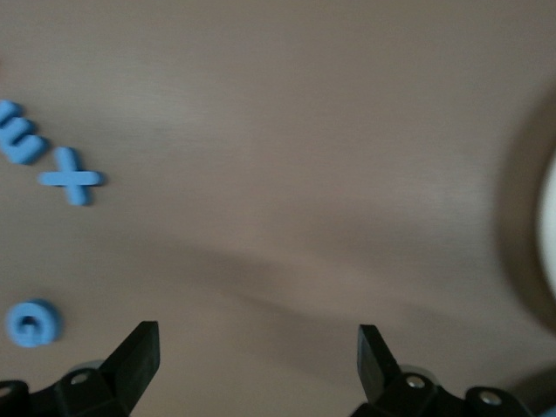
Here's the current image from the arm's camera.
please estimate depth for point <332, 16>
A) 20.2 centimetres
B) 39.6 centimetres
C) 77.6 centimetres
A
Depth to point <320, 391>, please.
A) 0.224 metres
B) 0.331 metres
A
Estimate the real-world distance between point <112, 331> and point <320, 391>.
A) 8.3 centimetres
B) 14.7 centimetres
B
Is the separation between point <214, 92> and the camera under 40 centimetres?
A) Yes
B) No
A
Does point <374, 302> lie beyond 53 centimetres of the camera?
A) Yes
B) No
B
